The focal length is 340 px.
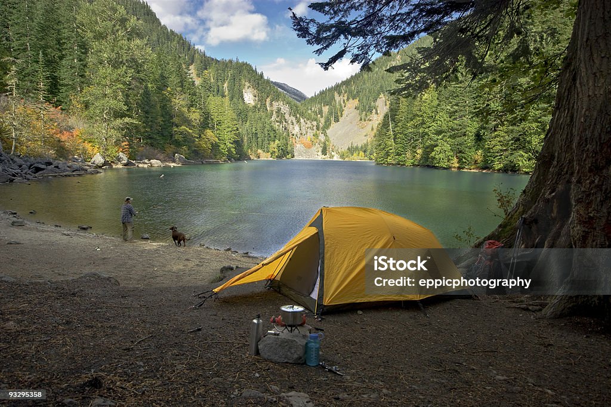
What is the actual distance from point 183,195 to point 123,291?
20.5 meters

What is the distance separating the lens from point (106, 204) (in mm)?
20031

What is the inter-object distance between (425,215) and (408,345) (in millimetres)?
16216

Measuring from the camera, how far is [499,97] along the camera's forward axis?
30.1 feet

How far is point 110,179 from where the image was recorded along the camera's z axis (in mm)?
31734

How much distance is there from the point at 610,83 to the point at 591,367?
363cm

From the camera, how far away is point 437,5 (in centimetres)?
637

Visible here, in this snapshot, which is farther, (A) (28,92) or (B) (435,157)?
(B) (435,157)

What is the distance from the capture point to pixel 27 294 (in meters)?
4.62

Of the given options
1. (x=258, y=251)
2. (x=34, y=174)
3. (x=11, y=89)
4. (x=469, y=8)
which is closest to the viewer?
(x=469, y=8)

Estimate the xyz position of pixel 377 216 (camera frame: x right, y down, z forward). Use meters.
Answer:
(1.41, 0.26, 6.61)

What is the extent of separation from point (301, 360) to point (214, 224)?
1469 cm

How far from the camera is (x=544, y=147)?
7.00 meters

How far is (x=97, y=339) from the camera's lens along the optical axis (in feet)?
12.2

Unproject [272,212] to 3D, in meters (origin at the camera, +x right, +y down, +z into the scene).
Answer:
(-2.06, 0.57, 20.97)

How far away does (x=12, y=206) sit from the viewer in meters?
17.9

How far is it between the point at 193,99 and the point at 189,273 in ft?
213

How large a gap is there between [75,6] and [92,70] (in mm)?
19713

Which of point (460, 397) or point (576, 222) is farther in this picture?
point (576, 222)

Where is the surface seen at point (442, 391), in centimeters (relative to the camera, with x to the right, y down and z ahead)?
(138, 189, 341)

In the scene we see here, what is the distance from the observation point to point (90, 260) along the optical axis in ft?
31.1

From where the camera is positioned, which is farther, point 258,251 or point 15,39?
point 15,39

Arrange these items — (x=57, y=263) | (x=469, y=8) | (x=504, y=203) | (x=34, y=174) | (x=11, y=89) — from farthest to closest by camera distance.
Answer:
(x=11, y=89)
(x=34, y=174)
(x=504, y=203)
(x=57, y=263)
(x=469, y=8)
